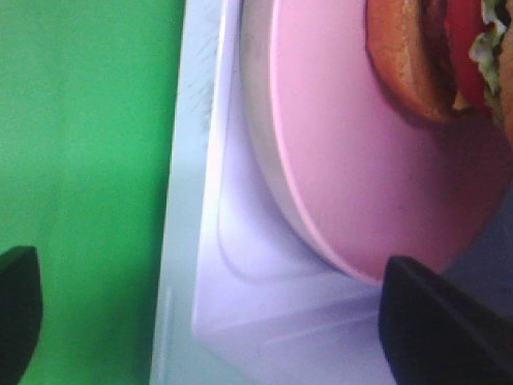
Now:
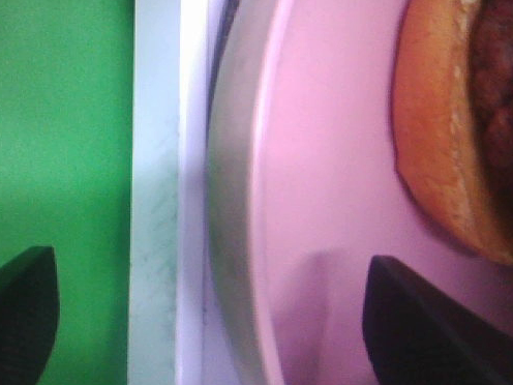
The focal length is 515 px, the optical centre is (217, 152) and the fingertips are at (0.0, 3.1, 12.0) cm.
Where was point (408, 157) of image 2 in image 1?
[374, 35]
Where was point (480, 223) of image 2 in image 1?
[417, 79]
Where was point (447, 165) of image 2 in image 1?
[398, 36]
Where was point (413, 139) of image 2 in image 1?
[378, 21]
